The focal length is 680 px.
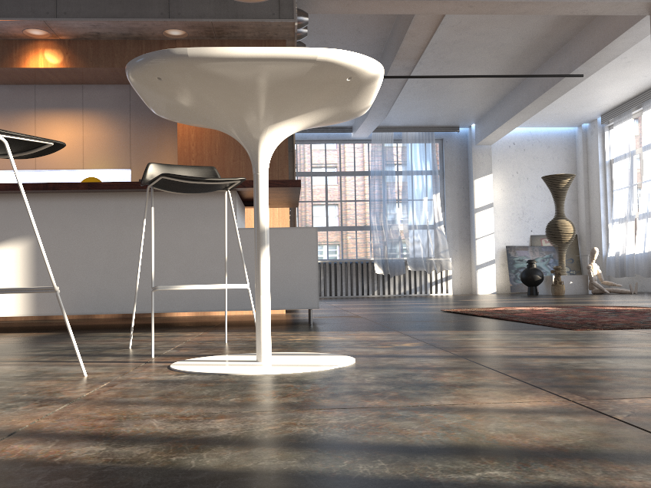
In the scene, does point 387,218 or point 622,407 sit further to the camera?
point 387,218

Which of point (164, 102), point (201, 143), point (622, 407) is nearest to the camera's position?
point (622, 407)

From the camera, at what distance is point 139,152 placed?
7192 mm

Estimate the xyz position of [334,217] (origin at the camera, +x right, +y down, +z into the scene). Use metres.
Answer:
(0.21, -0.62, 16.05)

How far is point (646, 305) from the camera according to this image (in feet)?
21.5

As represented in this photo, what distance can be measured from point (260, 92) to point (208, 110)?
0.71ft

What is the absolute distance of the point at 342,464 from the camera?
38.0 inches

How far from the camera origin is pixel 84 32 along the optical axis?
651cm

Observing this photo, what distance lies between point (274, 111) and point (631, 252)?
13.3 metres

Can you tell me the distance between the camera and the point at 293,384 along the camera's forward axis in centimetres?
177

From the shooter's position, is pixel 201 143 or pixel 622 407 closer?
pixel 622 407

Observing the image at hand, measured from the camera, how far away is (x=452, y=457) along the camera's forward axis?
988 mm

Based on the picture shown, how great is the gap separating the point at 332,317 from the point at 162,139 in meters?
2.93

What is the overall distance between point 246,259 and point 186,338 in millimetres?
1078

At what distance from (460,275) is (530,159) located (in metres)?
3.32

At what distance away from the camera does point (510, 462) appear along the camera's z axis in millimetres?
954

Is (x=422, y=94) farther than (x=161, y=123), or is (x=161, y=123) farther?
(x=422, y=94)

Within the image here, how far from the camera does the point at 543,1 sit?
7.56 meters

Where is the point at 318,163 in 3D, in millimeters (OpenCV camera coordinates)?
(-155, -1894, 16107)

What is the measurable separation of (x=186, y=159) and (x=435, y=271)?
1007 centimetres

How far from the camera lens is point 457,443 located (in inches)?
42.3

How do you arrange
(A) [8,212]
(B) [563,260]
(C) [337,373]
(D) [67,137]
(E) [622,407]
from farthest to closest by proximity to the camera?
(B) [563,260]
(D) [67,137]
(A) [8,212]
(C) [337,373]
(E) [622,407]

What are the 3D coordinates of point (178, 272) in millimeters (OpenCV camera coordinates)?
(-971, 191, 4502)
